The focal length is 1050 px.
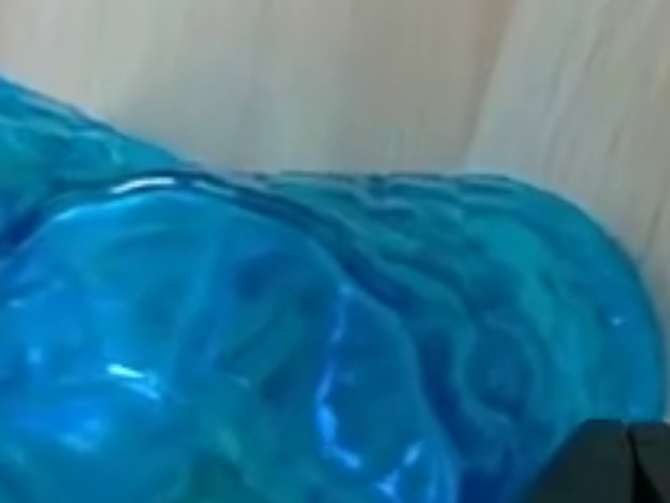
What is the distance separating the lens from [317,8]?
0.179m

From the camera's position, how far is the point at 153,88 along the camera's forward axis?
19.6 cm

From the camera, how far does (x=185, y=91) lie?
0.193m

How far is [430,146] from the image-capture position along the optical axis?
171mm

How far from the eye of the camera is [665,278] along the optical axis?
15.4cm

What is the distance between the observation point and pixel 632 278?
0.151 m

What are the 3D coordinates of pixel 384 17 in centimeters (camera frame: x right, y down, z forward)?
(0.9, -3.8, 17.3)

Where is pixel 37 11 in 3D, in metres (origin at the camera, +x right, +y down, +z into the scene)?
(-0.053, -0.044, 0.207)

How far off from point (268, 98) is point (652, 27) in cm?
6.7

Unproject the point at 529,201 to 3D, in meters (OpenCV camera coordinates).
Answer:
(0.029, -0.007, 0.151)

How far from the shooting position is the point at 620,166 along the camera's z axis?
0.157 m

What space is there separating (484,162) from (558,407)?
0.053m

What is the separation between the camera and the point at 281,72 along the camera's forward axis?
183 millimetres

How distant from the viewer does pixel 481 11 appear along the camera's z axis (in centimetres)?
16.5
